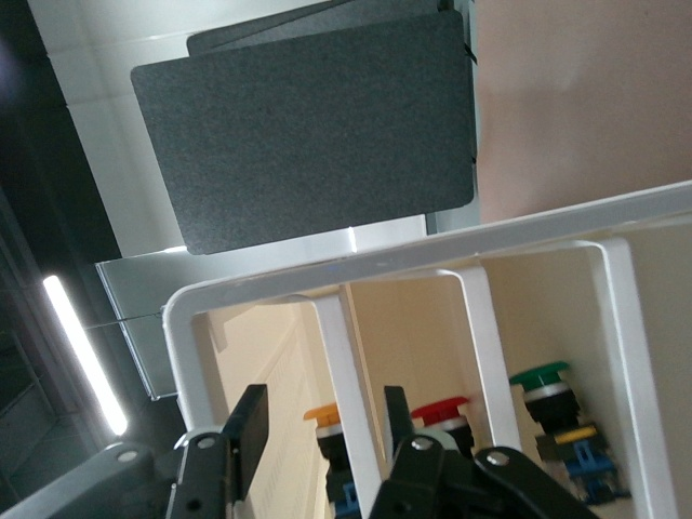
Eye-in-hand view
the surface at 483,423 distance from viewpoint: 21.1 cm
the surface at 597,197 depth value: 34.3 cm
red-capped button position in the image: 441,411
